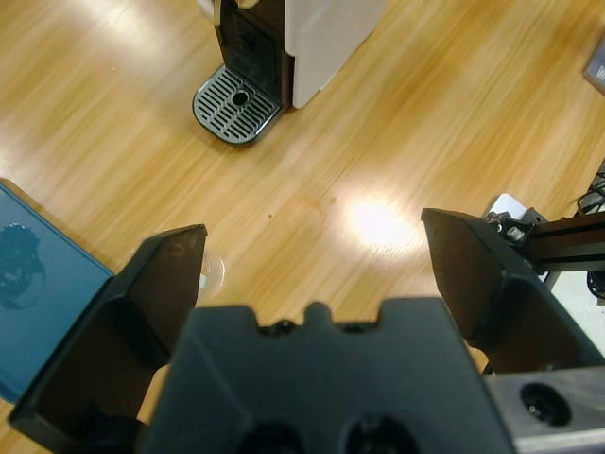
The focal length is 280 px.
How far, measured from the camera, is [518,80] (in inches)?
15.54

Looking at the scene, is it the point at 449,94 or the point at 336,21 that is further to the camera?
the point at 449,94

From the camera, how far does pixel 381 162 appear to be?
1.181 feet

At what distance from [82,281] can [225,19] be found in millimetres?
303

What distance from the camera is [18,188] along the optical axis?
1.015 ft

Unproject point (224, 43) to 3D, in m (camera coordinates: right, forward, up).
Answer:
(-0.088, 0.290, 0.209)

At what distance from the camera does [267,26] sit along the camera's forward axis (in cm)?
22.9

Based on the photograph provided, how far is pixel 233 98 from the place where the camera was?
12.68 inches

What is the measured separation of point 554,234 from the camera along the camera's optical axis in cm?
29.5

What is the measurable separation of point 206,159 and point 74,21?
24.6 centimetres

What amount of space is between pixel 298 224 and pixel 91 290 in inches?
9.43

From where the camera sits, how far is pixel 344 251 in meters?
0.343

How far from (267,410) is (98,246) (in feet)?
1.167

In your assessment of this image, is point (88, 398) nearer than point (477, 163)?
Yes

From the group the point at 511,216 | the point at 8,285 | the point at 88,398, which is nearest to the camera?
the point at 88,398

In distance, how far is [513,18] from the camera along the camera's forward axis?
406 mm

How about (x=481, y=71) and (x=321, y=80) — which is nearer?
(x=321, y=80)

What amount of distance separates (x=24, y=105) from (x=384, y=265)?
0.471 metres

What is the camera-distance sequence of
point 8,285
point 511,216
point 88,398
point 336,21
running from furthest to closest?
point 511,216 > point 8,285 > point 336,21 > point 88,398

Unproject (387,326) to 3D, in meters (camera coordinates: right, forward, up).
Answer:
(0.015, 0.053, -0.015)

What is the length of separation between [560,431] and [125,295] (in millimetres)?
93

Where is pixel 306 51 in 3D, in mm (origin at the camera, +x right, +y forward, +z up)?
(-2, 260, 180)

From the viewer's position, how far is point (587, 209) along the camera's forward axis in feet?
1.270
